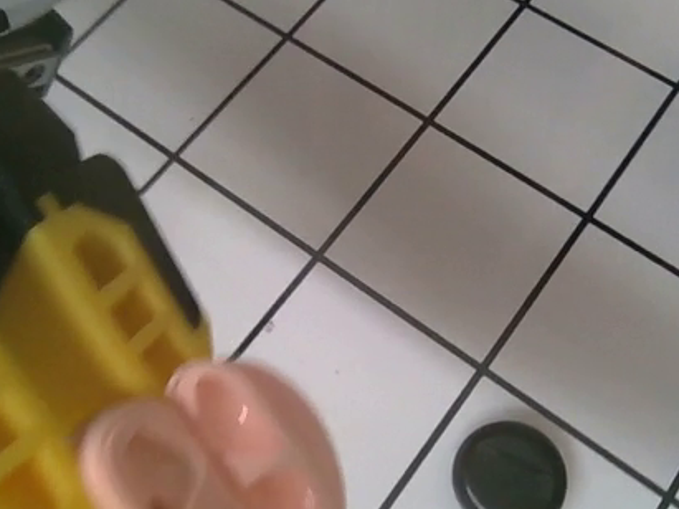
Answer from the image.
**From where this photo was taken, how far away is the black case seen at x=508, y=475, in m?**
0.273 m

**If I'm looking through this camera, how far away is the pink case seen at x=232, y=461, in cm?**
12.1 cm

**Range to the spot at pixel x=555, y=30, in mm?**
389 mm

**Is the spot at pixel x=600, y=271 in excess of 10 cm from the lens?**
yes

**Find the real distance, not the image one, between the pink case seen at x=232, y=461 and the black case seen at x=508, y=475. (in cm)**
18.6 cm

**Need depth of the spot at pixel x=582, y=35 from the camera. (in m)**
0.389 m

